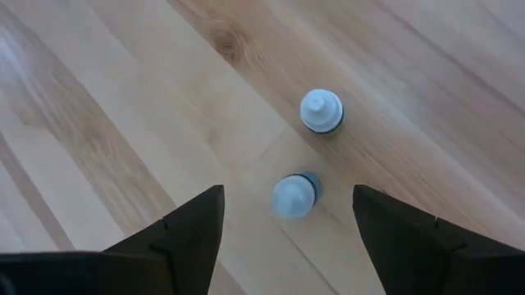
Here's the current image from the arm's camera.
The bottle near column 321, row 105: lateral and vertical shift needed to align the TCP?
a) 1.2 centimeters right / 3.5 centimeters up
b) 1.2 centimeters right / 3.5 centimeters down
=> a
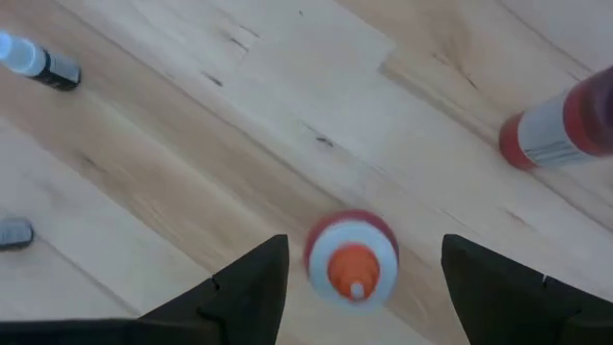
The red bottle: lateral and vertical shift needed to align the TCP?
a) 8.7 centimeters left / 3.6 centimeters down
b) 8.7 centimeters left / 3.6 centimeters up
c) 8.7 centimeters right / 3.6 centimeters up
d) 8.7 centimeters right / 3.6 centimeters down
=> c
